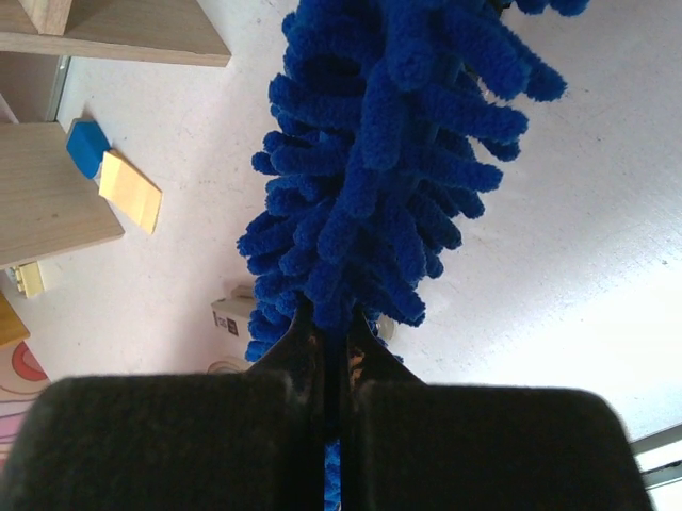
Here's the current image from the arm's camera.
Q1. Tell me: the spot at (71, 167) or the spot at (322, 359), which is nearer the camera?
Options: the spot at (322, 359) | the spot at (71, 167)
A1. the spot at (322, 359)

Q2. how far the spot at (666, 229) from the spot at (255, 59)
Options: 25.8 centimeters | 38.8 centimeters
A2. 25.8 centimeters

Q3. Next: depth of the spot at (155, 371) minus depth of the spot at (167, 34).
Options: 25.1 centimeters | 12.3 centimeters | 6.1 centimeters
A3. 25.1 centimeters

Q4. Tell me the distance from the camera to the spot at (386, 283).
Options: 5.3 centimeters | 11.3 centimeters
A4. 11.3 centimeters

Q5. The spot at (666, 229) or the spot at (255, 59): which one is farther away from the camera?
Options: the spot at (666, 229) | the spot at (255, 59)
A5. the spot at (255, 59)

